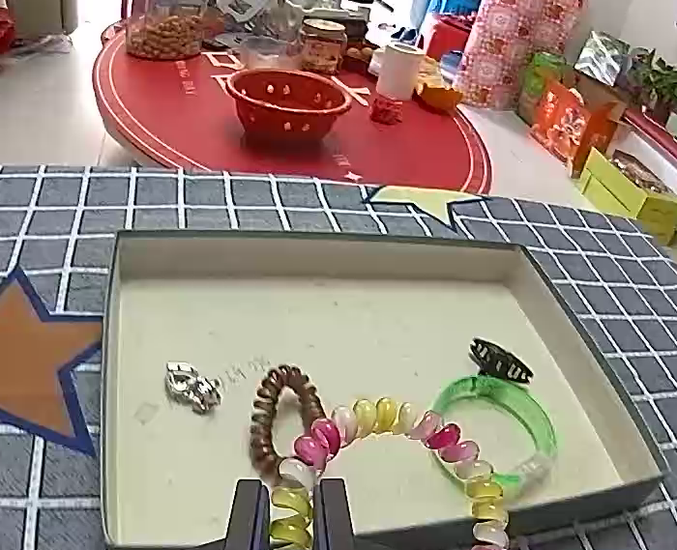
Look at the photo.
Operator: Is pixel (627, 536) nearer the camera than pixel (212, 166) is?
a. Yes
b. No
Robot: a
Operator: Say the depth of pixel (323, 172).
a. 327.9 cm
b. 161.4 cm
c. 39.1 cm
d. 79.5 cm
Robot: d
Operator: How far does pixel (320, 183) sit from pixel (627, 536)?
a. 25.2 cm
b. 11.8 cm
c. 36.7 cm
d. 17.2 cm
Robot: c
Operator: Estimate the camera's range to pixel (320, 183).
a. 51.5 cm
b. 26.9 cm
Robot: a
